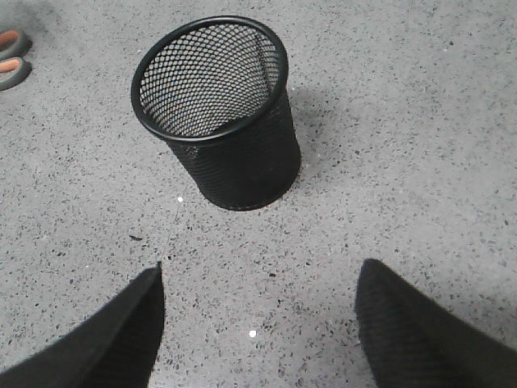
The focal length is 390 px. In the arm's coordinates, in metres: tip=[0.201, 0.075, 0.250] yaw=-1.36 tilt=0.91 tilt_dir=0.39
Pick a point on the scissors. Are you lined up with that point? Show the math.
Scissors: at (14, 42)
Spot straight below the gripper: (315, 352)
Offset right in the image ≈ -0.279 m
Offset up in the image ≈ 0.314 m
Image right, in the arm's axes = (cos(yaw), sin(yaw)) = (cos(-1.36), sin(-1.36)) = (0.209, -0.978)
Image up, in the arm's axes = (-sin(yaw), cos(yaw)) = (0.978, 0.209)
Move = offset right × image right + offset up × image up = -0.279 × (0.209, -0.978) + 0.314 × (0.978, 0.209) = (0.249, 0.338) m
Target = tip + move = (0.201, 0.075) + (0.249, 0.338) = (0.450, 0.413) m
Length of the move = √(0.249² + 0.338²) = 0.420 m
Lined up (within 0.02 m)? 0.420 ≥ 0.02, so no
